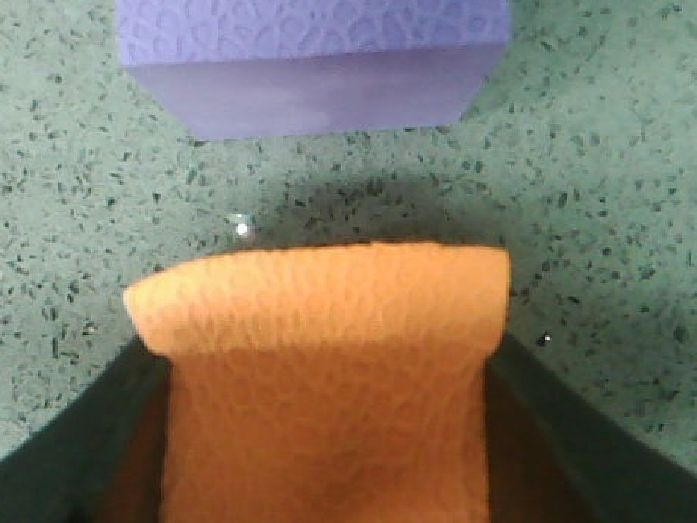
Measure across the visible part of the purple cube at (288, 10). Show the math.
True span ~ 6.0 cm
Edge pixels: (117, 10), (508, 10)
Span in pixels = 508 - 117 = 391 px
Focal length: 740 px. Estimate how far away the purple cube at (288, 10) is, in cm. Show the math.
Depth = focal length * true span / span in pixels = 740 * 6.0 / 391 = 11.4 cm
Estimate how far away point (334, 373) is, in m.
0.104
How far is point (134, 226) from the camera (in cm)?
17.1
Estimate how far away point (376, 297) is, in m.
0.105
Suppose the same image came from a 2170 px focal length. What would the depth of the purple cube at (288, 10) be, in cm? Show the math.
Depth = focal length * true span / span in pixels = 2170 * 6.0 / 391 = 33.3 cm
